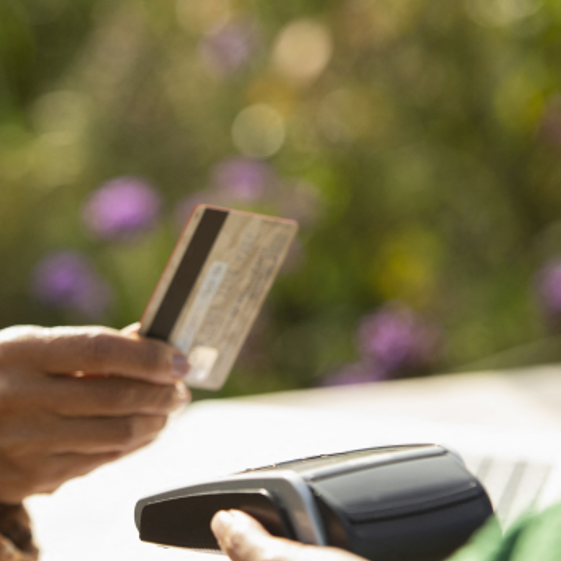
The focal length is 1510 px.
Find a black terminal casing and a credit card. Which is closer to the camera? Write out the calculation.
Black terminal casing: pixel (339, 504), depth ≈ 58.3 cm
Credit card: pixel (217, 288), depth ≈ 69.2 cm
Comparison: 58.3 < 69.2
Closer: black terminal casing
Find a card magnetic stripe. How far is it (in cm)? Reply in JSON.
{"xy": [187, 274], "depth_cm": 68.1}
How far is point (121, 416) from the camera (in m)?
0.717
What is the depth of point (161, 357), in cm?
69.0
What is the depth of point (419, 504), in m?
0.594
